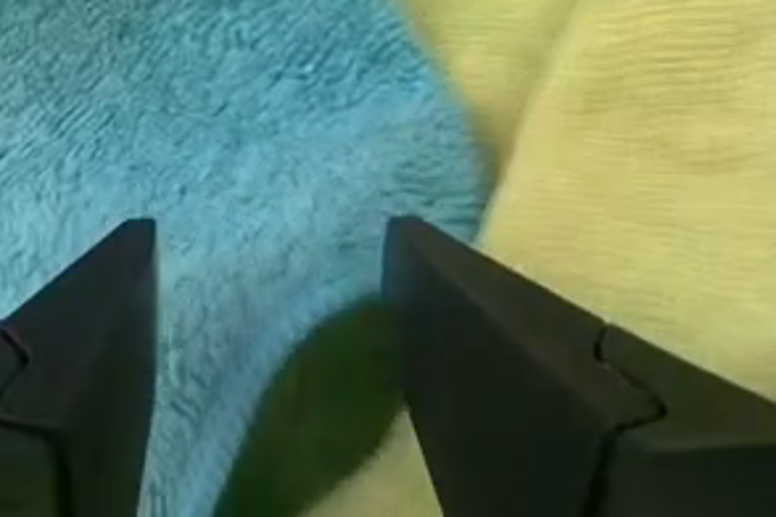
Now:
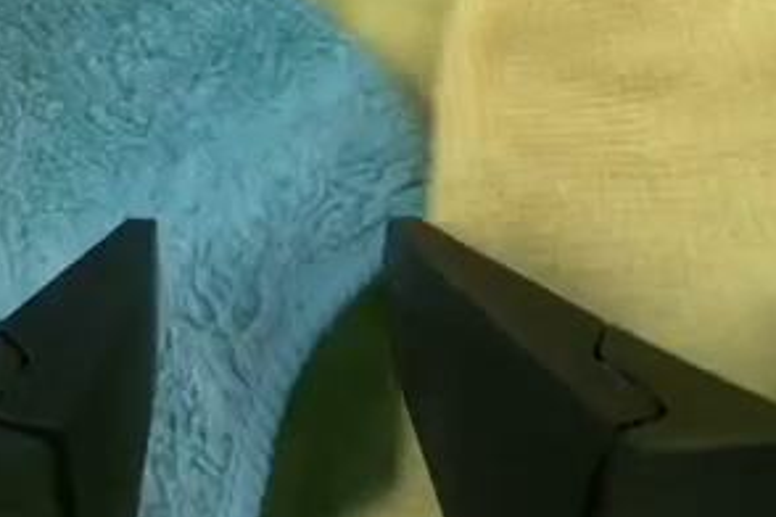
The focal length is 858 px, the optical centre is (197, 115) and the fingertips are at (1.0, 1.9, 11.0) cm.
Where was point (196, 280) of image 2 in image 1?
[232, 264]
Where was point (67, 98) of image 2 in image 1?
[154, 65]
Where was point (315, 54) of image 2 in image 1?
[395, 80]
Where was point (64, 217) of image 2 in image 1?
[118, 171]
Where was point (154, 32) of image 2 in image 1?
[250, 25]
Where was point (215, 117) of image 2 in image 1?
[286, 115]
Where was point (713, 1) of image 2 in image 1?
out of view
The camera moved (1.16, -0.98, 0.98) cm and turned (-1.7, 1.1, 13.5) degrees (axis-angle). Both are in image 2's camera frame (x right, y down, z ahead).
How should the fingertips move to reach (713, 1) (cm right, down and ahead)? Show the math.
In image 1: out of view, so can't triangulate
Depth by eye ≈ 10.4 cm
Right of the camera = (x − centre x) × depth ÷ focal length = (713 − 197) × 10.4 ÷ 858 = 6.3 cm
Down from the camera = (y − centre y) × depth ÷ focal length = (1 − 115) × 10.4 ÷ 858 = -1.4 cm
From the fingertips = (right, down, depth) − fingertips = (6.3, -1.4, 10.4) − (1.0, 1.9, 11.0) = (5.3, -3.3, -0.6) cm
Between the fingers? no
